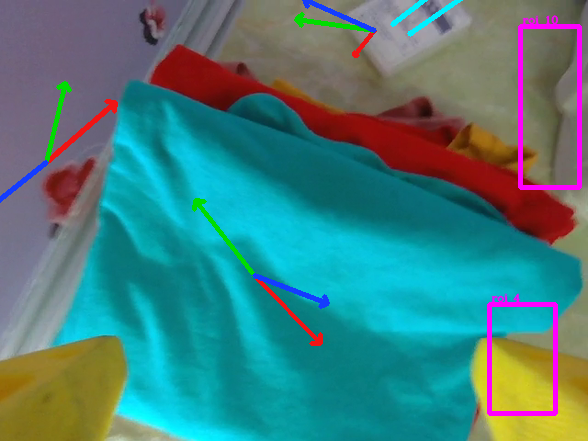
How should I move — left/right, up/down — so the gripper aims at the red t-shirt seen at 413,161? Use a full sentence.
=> The end effector points straight at the red t-shirt seen at 413,161 after shifting 0.061m right and 0.006m up.
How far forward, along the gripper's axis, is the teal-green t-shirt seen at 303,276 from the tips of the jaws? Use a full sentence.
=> The forward distance from the fingertips along the tool axis to the teal-green t-shirt seen at 303,276 is 0.073m.
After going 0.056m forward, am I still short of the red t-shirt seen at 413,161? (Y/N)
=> Y
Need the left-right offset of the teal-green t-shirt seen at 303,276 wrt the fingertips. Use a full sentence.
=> The left/right displacement of the teal-green t-shirt seen at 303,276 relative to the tool tip is 0.002m right.
